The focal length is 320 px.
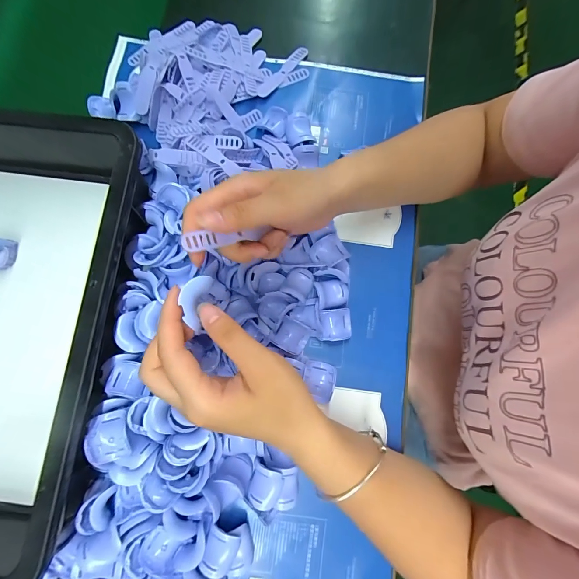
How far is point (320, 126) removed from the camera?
37.0 cm

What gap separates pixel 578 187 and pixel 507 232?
4.8 cm

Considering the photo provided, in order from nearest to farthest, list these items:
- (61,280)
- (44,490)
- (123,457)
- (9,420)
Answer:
(44,490) < (123,457) < (9,420) < (61,280)

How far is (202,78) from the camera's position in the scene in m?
0.35

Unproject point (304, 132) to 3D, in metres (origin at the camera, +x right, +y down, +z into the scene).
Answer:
(0.016, -0.173, 0.348)

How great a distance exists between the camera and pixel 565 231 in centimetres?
20.2

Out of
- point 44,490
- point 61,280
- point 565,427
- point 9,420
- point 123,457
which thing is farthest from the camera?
point 61,280

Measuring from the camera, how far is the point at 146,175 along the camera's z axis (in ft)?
1.13

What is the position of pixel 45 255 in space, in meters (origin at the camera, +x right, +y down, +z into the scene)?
(-0.271, -0.038, 0.351)

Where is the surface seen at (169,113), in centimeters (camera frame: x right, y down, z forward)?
(-13.3, -19.4, 34.9)

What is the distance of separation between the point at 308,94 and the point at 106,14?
4.463 feet

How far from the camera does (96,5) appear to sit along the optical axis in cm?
116.9

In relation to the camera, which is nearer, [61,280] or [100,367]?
[100,367]

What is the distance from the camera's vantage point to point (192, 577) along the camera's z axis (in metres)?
0.26

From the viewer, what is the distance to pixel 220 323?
0.678 ft

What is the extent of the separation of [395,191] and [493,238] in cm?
9.0

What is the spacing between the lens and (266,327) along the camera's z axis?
321mm

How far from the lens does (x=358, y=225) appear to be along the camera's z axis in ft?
1.13

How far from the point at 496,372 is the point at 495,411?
2.5cm

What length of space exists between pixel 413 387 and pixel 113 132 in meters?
0.41

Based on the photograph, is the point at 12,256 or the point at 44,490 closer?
the point at 44,490

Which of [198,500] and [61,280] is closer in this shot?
[198,500]

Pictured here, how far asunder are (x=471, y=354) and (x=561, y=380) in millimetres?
71
